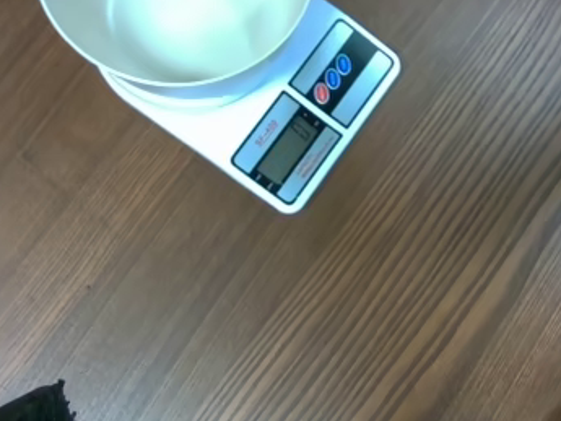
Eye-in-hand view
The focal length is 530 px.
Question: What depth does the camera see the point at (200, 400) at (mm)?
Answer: 381

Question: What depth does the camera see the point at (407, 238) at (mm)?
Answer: 399

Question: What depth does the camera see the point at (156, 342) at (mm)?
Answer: 387

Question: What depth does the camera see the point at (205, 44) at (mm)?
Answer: 386

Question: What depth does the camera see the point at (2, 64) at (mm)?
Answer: 422

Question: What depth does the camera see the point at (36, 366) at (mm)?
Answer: 385

